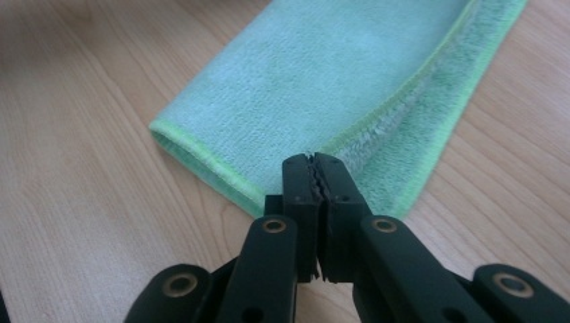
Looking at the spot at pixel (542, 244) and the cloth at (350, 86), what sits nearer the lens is the spot at pixel (542, 244).
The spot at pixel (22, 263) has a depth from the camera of 5 inches.
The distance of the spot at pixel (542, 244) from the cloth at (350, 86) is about 4 inches.
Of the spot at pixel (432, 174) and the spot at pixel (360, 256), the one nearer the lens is the spot at pixel (360, 256).
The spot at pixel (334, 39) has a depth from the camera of 7 inches.
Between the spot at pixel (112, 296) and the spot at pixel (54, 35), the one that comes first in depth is the spot at pixel (112, 296).
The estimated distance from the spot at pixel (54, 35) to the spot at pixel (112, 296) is 7 inches.
